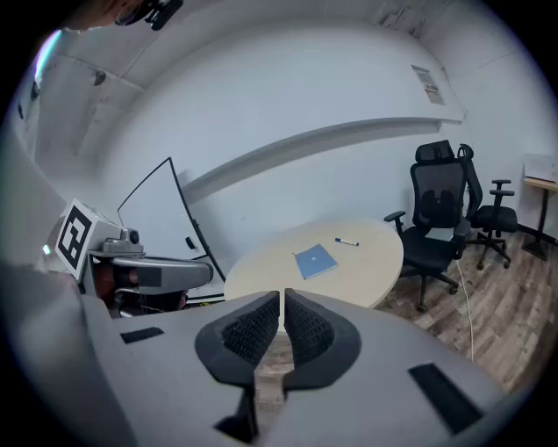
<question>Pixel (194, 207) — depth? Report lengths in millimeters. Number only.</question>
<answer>1331</answer>
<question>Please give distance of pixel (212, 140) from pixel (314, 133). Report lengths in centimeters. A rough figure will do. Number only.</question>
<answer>89</answer>
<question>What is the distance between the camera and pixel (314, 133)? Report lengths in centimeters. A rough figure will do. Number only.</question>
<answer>99</answer>
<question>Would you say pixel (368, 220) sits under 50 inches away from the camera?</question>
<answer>Yes.</answer>
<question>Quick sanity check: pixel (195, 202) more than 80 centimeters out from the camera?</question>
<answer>Yes.</answer>
